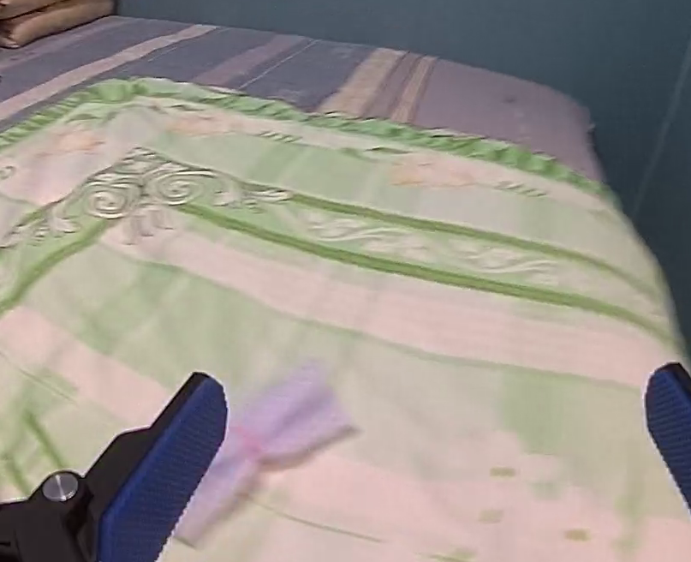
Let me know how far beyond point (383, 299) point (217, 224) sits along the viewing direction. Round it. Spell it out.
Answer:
Eight centimetres.
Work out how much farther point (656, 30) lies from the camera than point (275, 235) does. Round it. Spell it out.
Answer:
Seventy-three centimetres.
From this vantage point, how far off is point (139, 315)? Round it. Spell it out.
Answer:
Forty-three centimetres.
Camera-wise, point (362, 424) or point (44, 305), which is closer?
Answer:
Point (362, 424).
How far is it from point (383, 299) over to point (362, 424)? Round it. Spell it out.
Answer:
Fourteen centimetres.
